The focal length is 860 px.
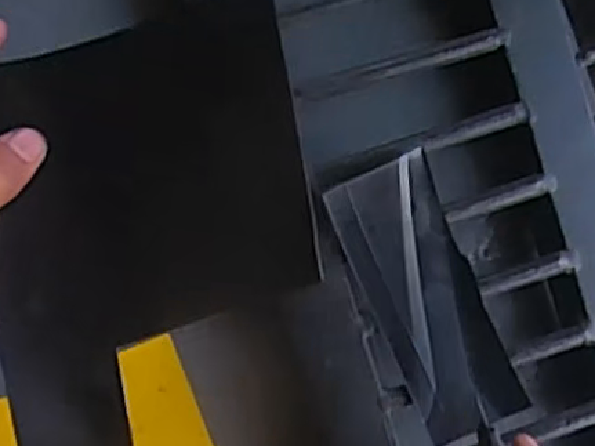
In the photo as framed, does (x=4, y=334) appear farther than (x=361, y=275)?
No

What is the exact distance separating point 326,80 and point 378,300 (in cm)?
12.0

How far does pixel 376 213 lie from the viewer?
17.54 inches

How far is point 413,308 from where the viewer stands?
448 mm

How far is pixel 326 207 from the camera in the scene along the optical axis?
0.437 m

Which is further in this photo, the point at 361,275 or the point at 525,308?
the point at 525,308

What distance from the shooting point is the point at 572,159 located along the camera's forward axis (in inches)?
18.47

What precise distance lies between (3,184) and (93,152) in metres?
0.041

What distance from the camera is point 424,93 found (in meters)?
0.482

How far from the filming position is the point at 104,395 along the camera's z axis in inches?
13.66

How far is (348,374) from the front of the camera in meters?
0.445

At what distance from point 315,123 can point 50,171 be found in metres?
0.166

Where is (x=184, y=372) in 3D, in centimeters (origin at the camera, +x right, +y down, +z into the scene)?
(-6.3, 8.3, 47.5)

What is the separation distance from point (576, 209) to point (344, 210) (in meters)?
0.130

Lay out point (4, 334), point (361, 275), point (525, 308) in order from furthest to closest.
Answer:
point (525, 308) > point (361, 275) > point (4, 334)

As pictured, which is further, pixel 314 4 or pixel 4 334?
pixel 314 4

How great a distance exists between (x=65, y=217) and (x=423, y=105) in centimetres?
21.6

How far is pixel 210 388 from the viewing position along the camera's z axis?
0.474 meters

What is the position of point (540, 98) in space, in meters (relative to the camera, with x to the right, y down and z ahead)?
(0.132, -0.067, 0.468)

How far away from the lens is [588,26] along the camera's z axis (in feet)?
1.987

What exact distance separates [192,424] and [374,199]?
0.161m

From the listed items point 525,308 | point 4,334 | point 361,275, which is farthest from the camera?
point 525,308

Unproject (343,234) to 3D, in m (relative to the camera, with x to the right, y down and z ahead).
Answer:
(0.023, 0.006, 0.442)
